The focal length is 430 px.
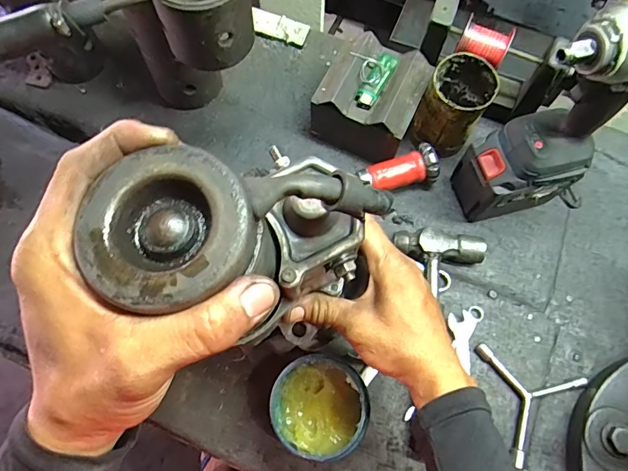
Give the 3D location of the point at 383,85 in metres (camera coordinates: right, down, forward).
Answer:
(0.085, -0.182, 0.524)

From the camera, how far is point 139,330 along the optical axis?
17.4 centimetres

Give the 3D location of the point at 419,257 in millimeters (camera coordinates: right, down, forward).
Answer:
(126, 26, 515)

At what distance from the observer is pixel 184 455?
124.5cm

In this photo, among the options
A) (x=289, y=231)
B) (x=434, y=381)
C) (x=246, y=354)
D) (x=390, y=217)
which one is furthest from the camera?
(x=390, y=217)

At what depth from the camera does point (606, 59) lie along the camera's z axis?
30.0 centimetres

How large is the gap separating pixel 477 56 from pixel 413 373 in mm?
380

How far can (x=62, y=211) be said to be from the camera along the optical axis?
187mm

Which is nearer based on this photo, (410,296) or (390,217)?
(410,296)

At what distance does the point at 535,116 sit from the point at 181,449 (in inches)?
49.15

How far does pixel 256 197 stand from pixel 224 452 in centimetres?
37.9

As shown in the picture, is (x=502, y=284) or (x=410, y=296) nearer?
(x=410, y=296)

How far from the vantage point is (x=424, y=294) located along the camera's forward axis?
0.32 metres

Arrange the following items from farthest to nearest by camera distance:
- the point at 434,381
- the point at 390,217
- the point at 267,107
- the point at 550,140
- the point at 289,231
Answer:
the point at 267,107, the point at 390,217, the point at 550,140, the point at 434,381, the point at 289,231

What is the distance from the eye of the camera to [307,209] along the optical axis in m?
0.24

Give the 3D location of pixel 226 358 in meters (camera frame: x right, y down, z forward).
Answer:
(-0.101, 0.143, 0.499)

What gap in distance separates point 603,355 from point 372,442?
0.936 feet

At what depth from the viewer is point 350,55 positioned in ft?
1.72

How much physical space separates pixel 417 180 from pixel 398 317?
0.27 meters

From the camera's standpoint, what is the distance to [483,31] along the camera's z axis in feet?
1.60

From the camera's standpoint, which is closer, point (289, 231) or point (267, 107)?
point (289, 231)

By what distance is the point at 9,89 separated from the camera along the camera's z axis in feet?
2.08

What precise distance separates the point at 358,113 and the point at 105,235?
38.9cm
